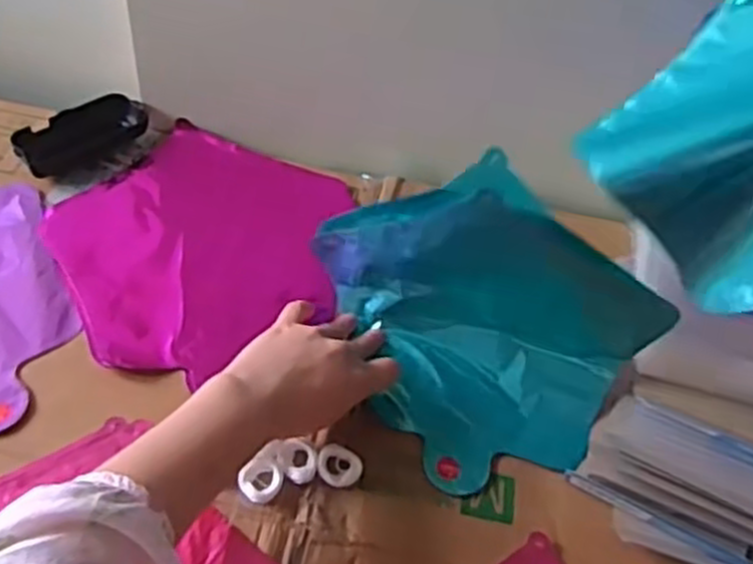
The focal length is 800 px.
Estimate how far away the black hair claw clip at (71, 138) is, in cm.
68.7
